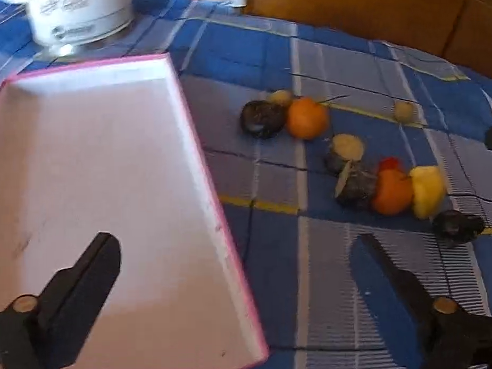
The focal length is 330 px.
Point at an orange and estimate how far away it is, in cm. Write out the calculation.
Position in the image: (308, 118)
Edges: (306, 140), (310, 97)
Span in the image = √((310 − 306)² + (140 − 97)²) = 43 px
Actual span ≈ 4.2 cm
Depth = focal length × actual span / span in the image = 330 × 4.2 / 43 = 32.2 cm
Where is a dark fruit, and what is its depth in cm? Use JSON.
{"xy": [457, 227], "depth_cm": 22.4}
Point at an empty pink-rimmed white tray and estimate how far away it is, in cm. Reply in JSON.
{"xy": [89, 200], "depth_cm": 23.0}
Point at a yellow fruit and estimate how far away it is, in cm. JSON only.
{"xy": [427, 191], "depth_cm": 24.2}
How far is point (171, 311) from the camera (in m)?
0.182
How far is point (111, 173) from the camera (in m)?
0.252
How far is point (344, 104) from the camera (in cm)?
37.2
